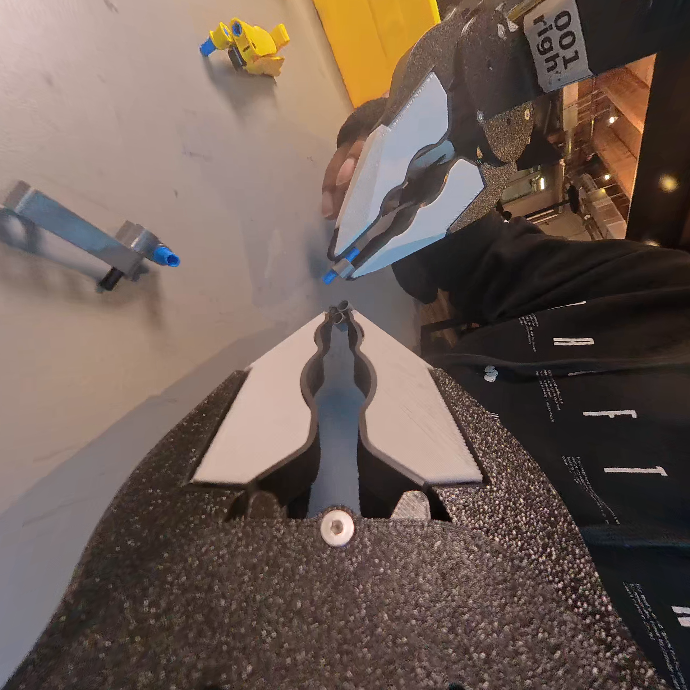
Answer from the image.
Distance from camera to the surface at (380,479): does it exceed 11 cm?
=> no
Which of the surface at (330,459) and the surface at (353,201) is the camera farther from?
=> surface at (330,459)
Could you estimate how far the surface at (208,59) is from the camera (centimeters)? Digits only.
=> 15.6
Out of the surface at (322,30) and the surface at (205,467), which is closer in?
=> surface at (205,467)
What's the distance to the surface at (170,117) from the camera position (centimeters)? Digits only.
=> 12.9
Not the pixel distance, the real one: how far is the surface at (205,467) from the surface at (380,479) (centimeters)? Digits only.
=> 4.2
